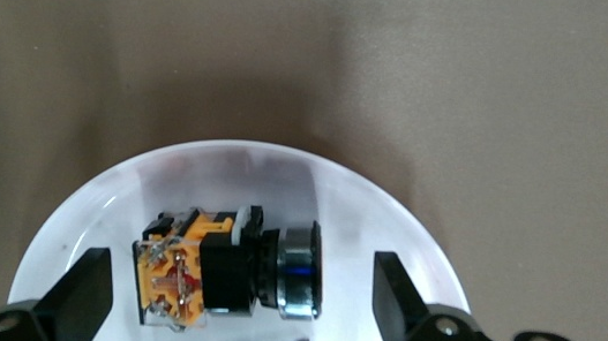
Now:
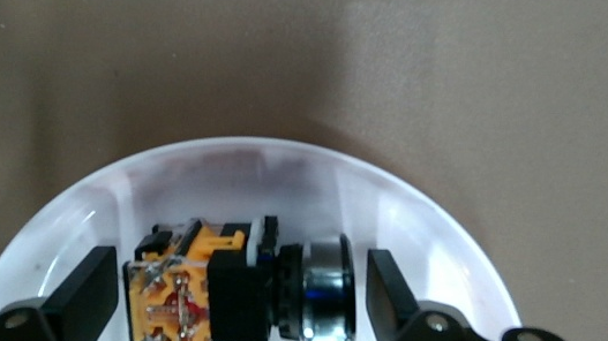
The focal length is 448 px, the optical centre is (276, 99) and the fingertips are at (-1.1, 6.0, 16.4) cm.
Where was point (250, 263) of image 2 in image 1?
[234, 243]
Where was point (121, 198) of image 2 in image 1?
[133, 190]
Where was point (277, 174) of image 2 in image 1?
[263, 171]
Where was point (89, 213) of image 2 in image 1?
[106, 202]
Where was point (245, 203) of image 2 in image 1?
[236, 195]
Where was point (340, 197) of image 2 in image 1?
[316, 191]
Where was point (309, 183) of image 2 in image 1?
[290, 179]
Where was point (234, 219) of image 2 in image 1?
[226, 208]
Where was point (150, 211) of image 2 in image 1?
[158, 200]
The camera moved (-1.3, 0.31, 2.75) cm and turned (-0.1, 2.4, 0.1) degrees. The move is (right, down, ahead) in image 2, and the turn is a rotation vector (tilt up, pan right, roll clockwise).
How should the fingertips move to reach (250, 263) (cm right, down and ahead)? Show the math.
Same point in image 1: (234, 243)
Lens distortion: small
With the camera's turn undone = (234, 243) rotated by (0.1, -2.4, -0.1) degrees = (215, 243)
Disparity in x = 215 - 250 = -35 px
Pixels from centre = 215 - 276 = -61 px
Depth = (focal length · move right - pixels from centre · move ahead) / disparity = (448 · (-1.3) - (-61) · 2.75) / (-35) = (-582.4 - (-167.75)) / (-35) = -414.65 / (-35) = 11.8 cm
Right of the camera = (x - centre x) · depth / focal length = (250 - 276) · 11.8 / 448 = -0.7 cm
Down from the camera = (y - centre y) · depth / focal length = (263 - 99) · 11.8 / 448 = 4.3 cm
From the fingertips = (right, down, depth) - fingertips = (-0.7, 4.3, 11.8) - (-1.1, 6.0, 16.4) = (0.4, -1.7, -4.6) cm
Between the fingers? no
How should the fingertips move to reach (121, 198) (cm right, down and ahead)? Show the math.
Same point in image 1: (133, 190)
Lens distortion: small
With the camera's turn undone = (133, 190) rotated by (0.1, -2.4, -0.1) degrees = (112, 191)
Disparity in x = 112 - 121 = -9 px, too small to triangulate
Estimated depth ≈ 14.6 cm
Right of the camera = (x - centre x) · depth / focal length = (121 - 276) · 14.6 / 448 = -5.1 cm
Down from the camera = (y - centre y) · depth / focal length = (198 - 99) · 14.6 / 448 = 3.2 cm
From the fingertips = (right, down, depth) - fingertips = (-5.1, 3.2, 14.6) - (-1.1, 6.0, 16.4) = (-4.0, -2.8, -1.8) cm
Between the fingers? no
